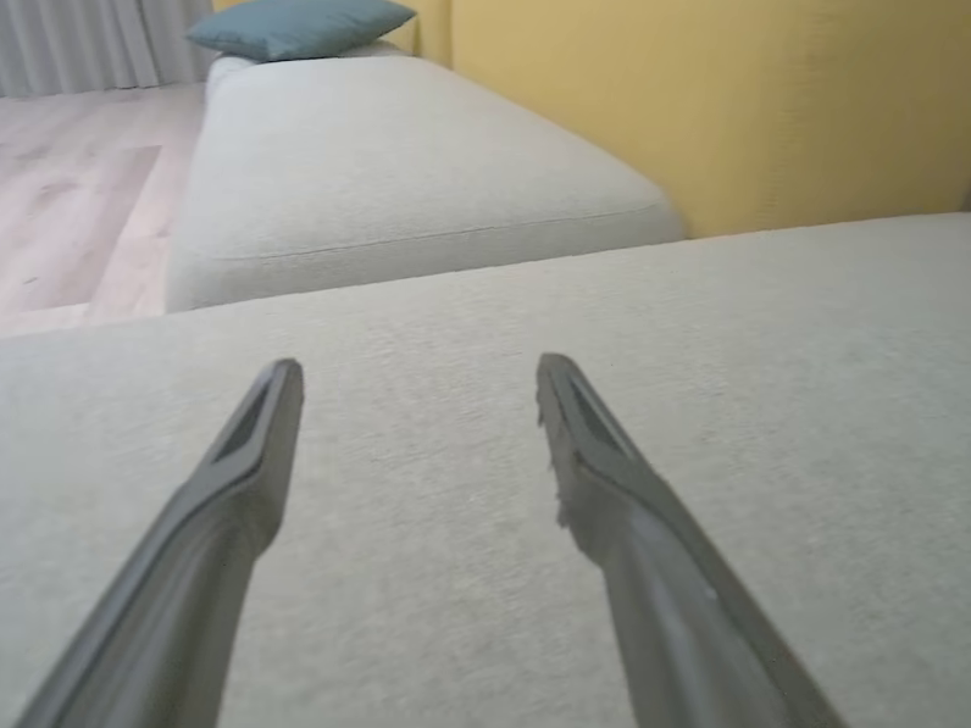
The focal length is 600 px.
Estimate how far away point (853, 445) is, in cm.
24.9
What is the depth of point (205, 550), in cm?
7.0
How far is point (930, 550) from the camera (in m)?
0.207
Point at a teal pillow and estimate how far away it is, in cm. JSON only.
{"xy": [299, 24], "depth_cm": 149.9}
